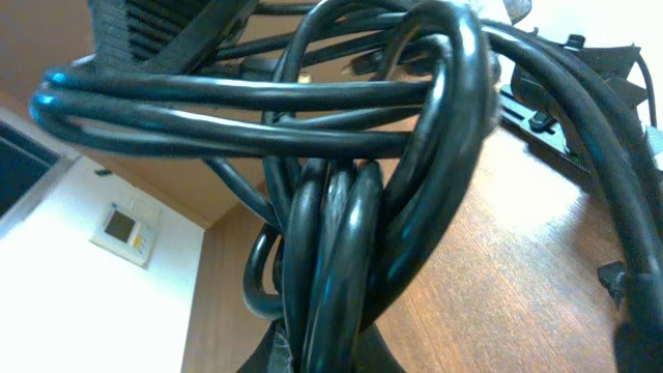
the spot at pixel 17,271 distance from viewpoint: 55 cm
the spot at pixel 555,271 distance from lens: 35 cm
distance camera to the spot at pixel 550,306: 33 cm
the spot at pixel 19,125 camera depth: 76 cm
